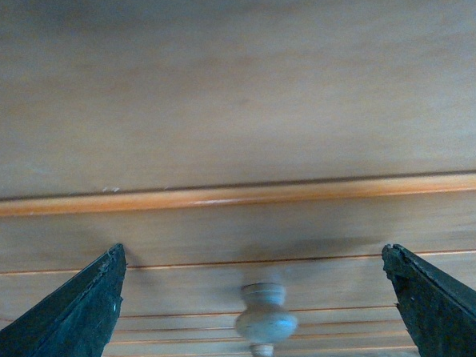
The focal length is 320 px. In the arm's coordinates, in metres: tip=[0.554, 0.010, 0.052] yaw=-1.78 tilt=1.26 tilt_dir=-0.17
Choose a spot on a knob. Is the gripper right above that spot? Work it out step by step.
Knob: pixel (265, 321)
Where the gripper would land: (250, 252)
Error right in the image: about 0.003 m
Error up in the image: about -0.006 m
Image right, in the arm's axes = (cos(yaw), sin(yaw)) = (cos(-1.78), sin(-1.78)) = (-0.208, -0.978)
Image up, in the arm's axes = (-sin(yaw), cos(yaw)) = (0.978, -0.208)
Move = error right * image right + error up * image up = 0.003 * (-0.208, -0.978) + (-0.006) * (0.978, -0.208) = (-0.006, -0.002) m
New position = tip + move = (0.554, 0.010) + (-0.006, -0.002) = (0.548, 0.008) m
Distance to move = sqrt((-0.006)^2 + (-0.002)^2) = 0.006 m
Lined up (within 0.02 m)? 0.006 < 0.02, so yes
